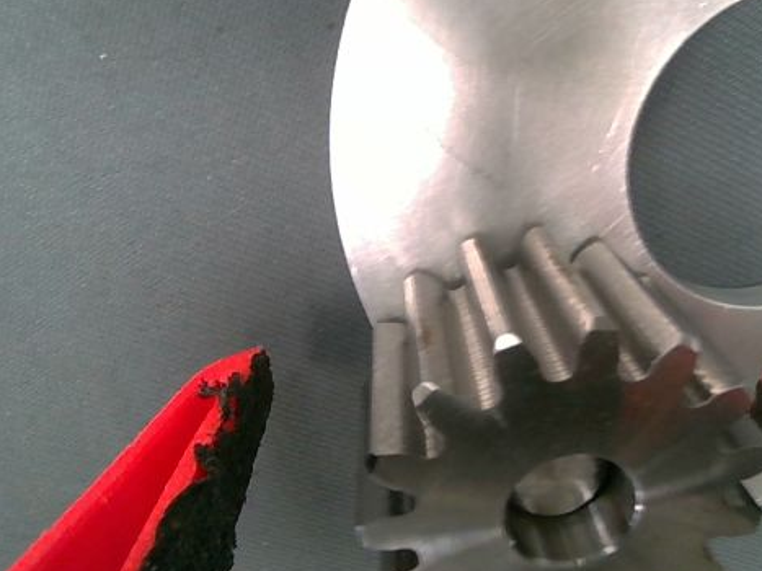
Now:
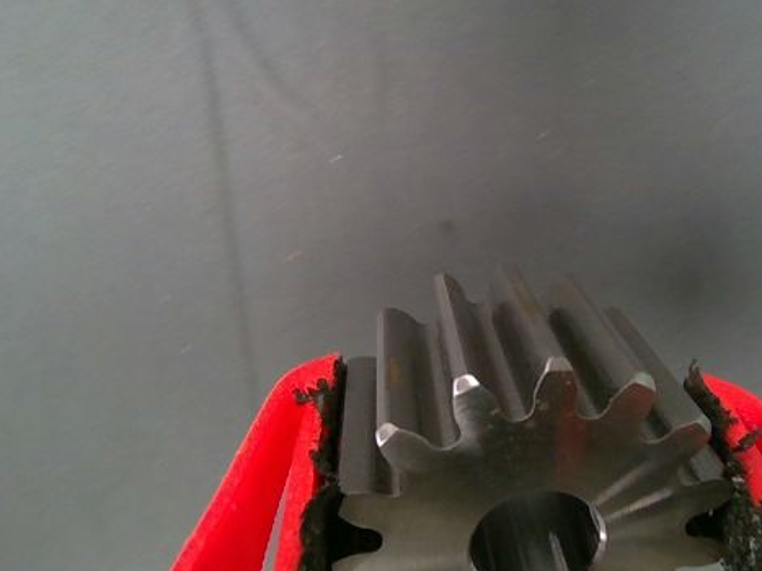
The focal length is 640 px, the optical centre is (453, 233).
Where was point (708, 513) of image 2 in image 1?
on the gripper
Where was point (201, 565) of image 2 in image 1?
on the gripper
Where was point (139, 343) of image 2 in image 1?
out of view
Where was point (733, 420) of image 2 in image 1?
on the gripper
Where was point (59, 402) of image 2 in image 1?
out of view
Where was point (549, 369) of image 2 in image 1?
on the gripper
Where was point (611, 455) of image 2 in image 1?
on the gripper
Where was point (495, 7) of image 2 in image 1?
out of view
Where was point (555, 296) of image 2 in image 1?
on the gripper
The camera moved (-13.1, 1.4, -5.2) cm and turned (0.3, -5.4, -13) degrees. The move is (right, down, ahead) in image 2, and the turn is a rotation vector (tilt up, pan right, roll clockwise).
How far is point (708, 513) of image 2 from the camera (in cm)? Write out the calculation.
Same point in image 1: it moves with the camera, so can't triangulate
Estimated depth ≈ 7.9 cm
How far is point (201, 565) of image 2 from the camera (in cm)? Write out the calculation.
Same point in image 1: it moves with the camera, so can't triangulate
Estimated depth ≈ 6.0 cm
